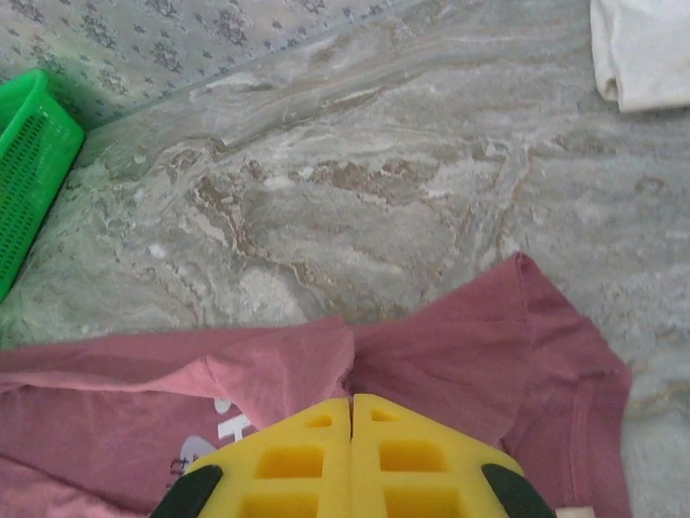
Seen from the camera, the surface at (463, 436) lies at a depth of 7.2 centimetres.
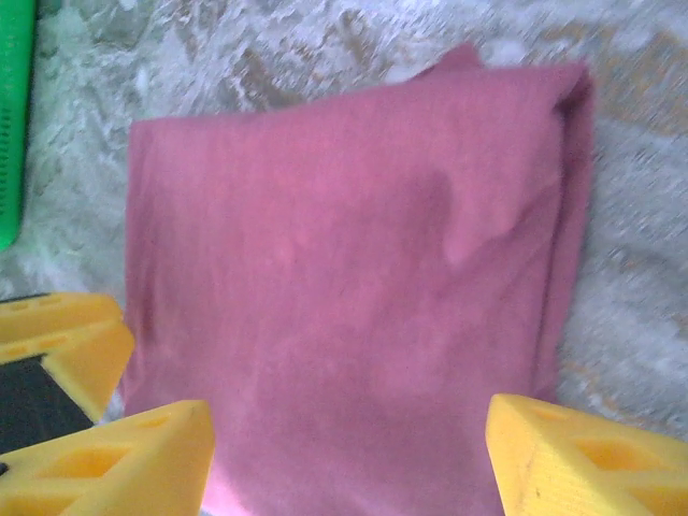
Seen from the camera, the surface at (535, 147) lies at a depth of 12.6 centimetres.
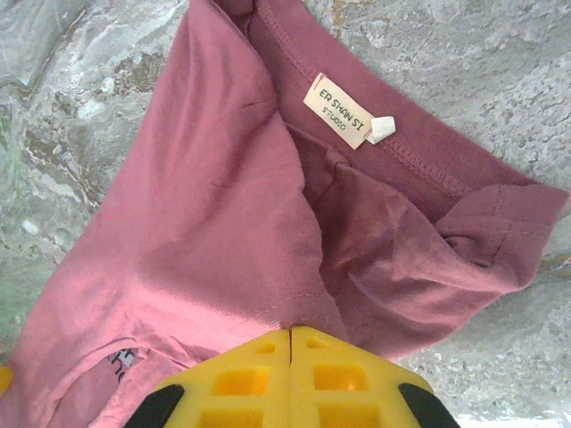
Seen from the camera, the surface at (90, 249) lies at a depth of 27.7 centimetres.
